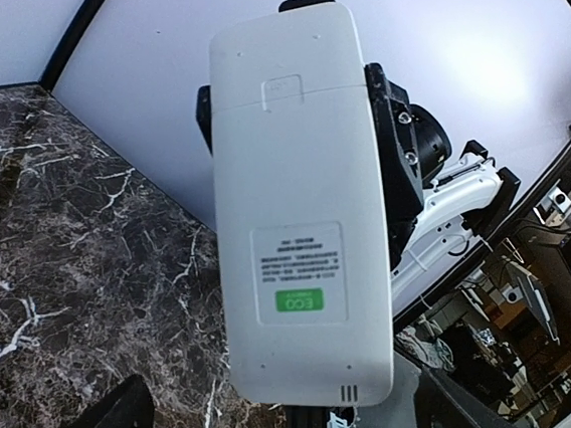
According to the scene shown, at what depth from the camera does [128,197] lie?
21.23 inches

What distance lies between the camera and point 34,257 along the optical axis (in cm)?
31.9

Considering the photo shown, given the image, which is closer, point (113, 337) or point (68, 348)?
point (68, 348)

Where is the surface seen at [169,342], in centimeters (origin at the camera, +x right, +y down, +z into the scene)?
(-14.2, 15.7, 38.7)

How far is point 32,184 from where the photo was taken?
389mm

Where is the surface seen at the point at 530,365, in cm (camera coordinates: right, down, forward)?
(322.1, 198.2, 343.7)

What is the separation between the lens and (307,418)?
440 millimetres

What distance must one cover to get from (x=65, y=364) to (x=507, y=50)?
89.0 centimetres

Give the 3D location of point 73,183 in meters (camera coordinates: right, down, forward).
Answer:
(-0.324, -0.047, 0.458)

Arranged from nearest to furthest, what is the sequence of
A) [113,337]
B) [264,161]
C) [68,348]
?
[264,161] < [68,348] < [113,337]

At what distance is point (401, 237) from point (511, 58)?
579 mm

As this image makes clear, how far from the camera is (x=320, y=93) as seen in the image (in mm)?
106

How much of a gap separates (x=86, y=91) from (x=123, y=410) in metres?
0.765

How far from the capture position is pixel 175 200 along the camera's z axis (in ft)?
2.332

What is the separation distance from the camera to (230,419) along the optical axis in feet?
1.168

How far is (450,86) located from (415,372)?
0.718 meters

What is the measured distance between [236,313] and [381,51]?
62.9cm

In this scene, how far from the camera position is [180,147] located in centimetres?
67.5

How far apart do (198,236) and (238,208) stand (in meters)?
0.528

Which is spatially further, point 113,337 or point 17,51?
point 17,51

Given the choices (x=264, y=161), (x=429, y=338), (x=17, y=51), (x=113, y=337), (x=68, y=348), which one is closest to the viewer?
(x=264, y=161)

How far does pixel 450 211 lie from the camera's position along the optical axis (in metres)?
0.361

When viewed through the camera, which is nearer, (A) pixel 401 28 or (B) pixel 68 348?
(B) pixel 68 348
